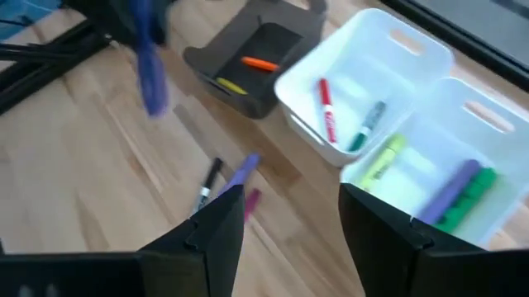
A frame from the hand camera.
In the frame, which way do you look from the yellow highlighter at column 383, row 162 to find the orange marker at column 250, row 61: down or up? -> up
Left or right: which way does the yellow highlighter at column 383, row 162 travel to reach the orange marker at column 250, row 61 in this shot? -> left
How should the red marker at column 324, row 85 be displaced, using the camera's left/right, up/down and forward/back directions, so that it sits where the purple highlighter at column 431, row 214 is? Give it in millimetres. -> right: 106 mm, then down: 175 mm, then back: 96 mm
